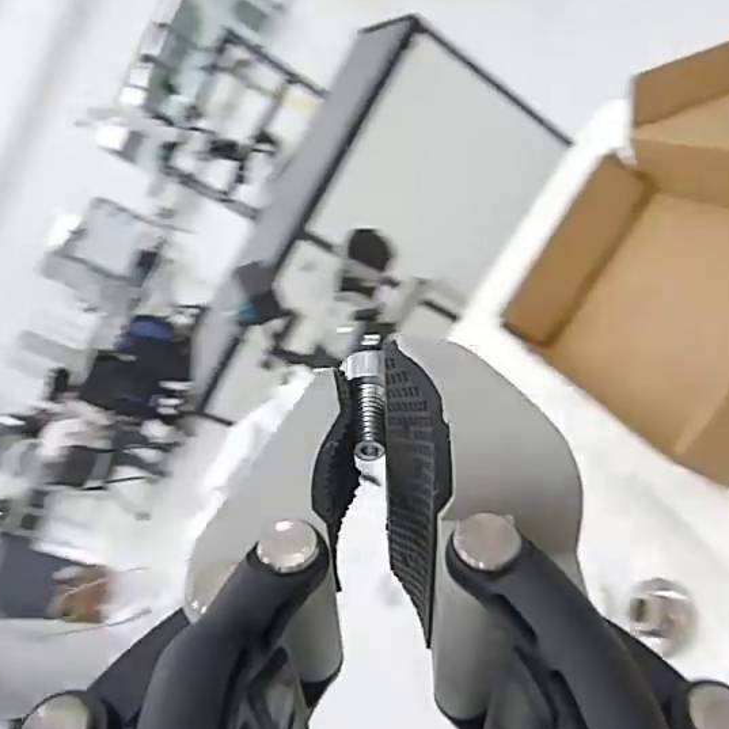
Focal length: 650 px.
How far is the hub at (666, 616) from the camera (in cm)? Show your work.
Actual span ≈ 5.3 cm
Edge pixels: (630, 591), (693, 635)
Apparent span = √((693 − 630)² + (635 − 591)²) = 77 px
Distance from the camera = focal length × actual span / apparent span = 650 × 5.3 / 77 = 44.7 cm
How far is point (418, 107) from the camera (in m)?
1.03
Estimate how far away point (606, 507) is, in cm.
57.0
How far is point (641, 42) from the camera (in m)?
2.20
